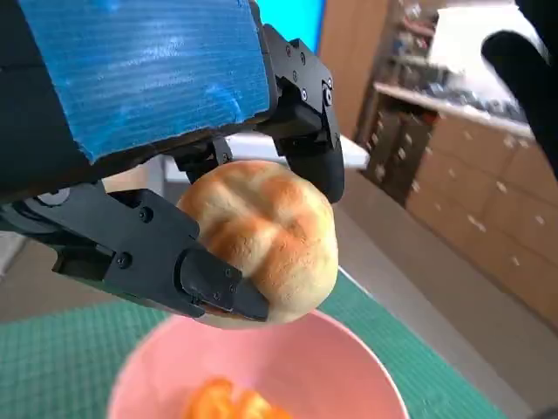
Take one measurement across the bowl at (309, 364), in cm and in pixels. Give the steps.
Real size ≈ 19.4 cm
Opposite edges: (124, 364), (382, 364)
Size in pixels = 382 - 124 = 258 px
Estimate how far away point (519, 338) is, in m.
1.630
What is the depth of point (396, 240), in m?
2.351
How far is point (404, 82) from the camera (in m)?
3.114
